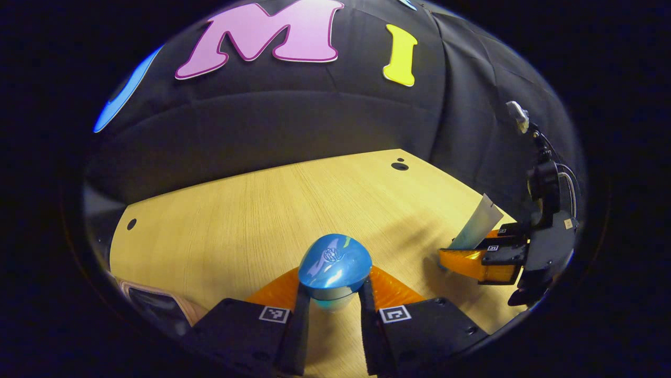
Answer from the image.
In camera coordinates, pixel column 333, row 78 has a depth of 33 cm.
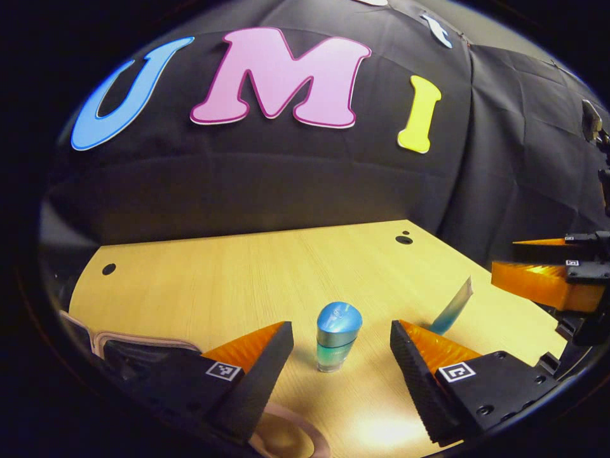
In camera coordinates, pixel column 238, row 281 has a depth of 39 cm.
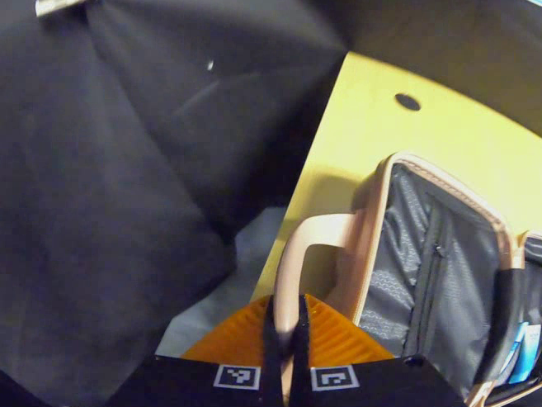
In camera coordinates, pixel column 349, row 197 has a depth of 31 cm.
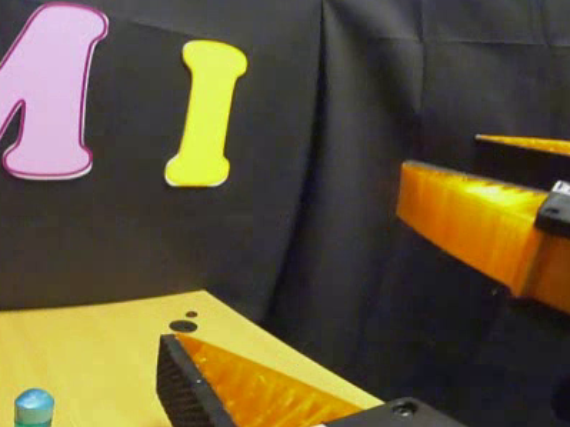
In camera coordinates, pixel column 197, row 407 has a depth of 11 cm.
